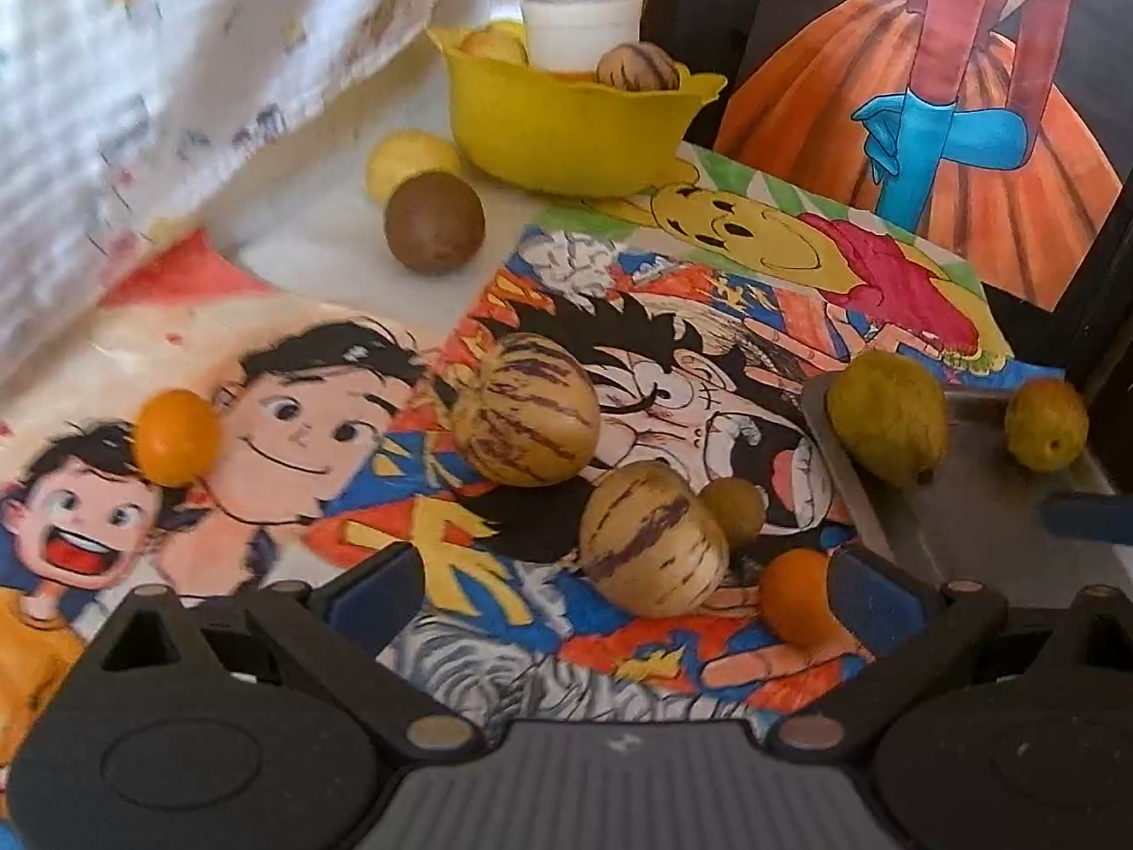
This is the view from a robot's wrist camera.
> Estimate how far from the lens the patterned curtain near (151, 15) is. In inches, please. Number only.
5.6
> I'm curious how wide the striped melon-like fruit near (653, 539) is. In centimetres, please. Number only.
4.8
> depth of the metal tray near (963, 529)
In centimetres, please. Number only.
26.7
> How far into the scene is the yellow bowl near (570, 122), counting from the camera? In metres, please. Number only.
0.368
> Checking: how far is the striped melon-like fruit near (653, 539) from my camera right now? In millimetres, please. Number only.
176
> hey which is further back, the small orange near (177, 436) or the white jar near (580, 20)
white jar
